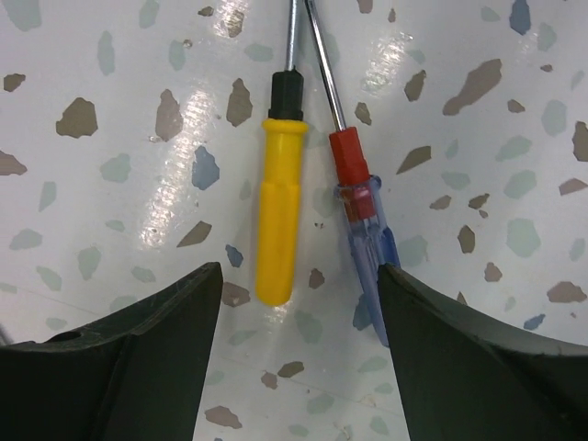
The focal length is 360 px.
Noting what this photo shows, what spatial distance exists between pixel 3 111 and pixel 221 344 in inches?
5.58

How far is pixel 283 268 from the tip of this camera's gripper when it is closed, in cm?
1.0

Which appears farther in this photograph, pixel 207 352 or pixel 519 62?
pixel 519 62

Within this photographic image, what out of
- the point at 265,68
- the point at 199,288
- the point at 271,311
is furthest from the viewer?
the point at 271,311

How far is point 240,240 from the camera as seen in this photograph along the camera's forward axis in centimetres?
16.9

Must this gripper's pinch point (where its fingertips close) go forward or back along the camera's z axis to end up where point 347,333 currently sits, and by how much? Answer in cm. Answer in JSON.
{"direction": "forward", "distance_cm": 3.3}

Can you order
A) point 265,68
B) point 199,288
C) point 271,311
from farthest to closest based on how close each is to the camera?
point 271,311, point 265,68, point 199,288

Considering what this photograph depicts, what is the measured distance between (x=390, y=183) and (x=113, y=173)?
0.125 meters

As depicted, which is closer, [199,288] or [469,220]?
[199,288]

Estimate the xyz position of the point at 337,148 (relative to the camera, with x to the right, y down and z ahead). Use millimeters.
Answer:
(15, -32, 147)

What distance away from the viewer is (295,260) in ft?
0.565

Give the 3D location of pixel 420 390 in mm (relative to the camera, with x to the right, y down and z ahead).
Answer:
(32, 44, 95)

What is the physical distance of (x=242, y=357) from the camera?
184 mm

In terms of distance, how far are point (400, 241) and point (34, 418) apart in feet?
0.490

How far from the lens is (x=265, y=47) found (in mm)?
150

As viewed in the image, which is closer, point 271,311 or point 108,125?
point 108,125

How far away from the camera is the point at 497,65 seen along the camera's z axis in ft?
0.508

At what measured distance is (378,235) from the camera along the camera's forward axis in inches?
6.11

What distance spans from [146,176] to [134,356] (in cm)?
10.6

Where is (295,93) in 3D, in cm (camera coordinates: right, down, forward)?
(-0.2, -5.2, 14.2)

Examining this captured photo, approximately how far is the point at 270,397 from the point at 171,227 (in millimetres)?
103

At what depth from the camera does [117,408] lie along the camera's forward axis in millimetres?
67

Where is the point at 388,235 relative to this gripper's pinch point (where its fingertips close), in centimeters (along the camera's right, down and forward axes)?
(3.9, -1.4, 0.7)

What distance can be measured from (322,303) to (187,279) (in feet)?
0.256

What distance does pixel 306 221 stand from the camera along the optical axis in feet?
0.552

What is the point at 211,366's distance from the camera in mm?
185

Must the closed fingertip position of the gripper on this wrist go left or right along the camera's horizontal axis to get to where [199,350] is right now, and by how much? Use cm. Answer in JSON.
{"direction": "left", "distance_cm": 3.2}
